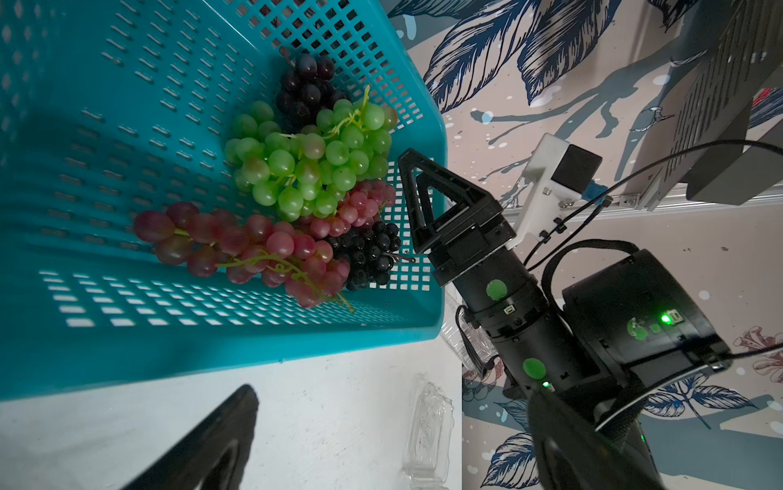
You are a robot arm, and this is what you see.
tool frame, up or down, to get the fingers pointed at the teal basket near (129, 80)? Up
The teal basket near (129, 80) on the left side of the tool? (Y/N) Y
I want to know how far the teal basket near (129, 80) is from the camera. About 17.0 centimeters
